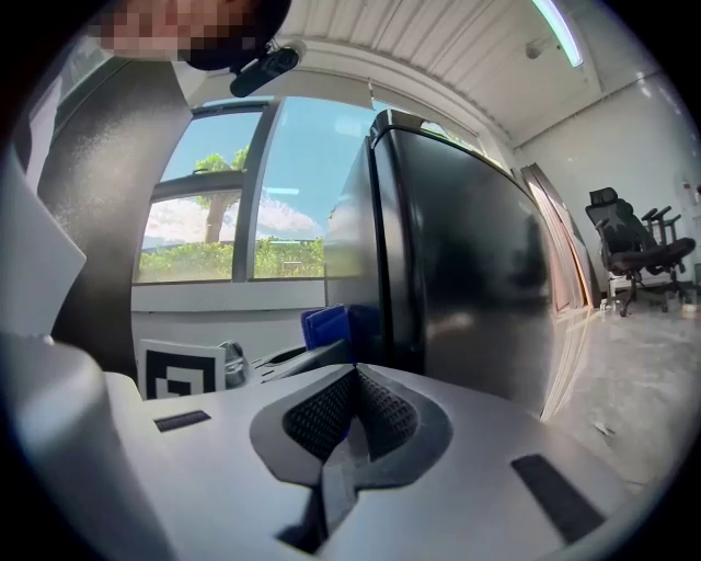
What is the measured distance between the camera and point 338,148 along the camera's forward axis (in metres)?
1.08

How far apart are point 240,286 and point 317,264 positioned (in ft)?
1.66

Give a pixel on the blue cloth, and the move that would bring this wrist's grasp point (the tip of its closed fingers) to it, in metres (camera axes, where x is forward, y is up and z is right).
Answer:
(326, 325), offset (0.066, 0.005, -0.019)

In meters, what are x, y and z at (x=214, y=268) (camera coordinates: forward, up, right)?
(0.764, 0.068, -0.762)

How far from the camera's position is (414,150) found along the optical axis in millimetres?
108

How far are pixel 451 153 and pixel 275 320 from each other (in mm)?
601

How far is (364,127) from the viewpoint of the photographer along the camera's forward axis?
1.18m

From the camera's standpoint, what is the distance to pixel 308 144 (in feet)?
3.29

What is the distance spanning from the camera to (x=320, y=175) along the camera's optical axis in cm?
101.1

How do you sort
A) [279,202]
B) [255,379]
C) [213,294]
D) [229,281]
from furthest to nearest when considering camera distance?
[279,202] > [229,281] > [213,294] > [255,379]

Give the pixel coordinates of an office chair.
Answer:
(624, 258)

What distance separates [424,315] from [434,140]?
154mm

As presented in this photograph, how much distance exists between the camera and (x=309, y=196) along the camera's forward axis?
97.3cm

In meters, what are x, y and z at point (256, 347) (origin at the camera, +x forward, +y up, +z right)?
(0.501, -0.229, -0.325)

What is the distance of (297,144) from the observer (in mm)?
974

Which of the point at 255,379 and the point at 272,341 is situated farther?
the point at 272,341

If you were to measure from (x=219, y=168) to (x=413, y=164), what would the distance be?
4.360 feet

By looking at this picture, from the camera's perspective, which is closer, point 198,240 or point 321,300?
point 321,300

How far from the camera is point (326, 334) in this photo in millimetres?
170
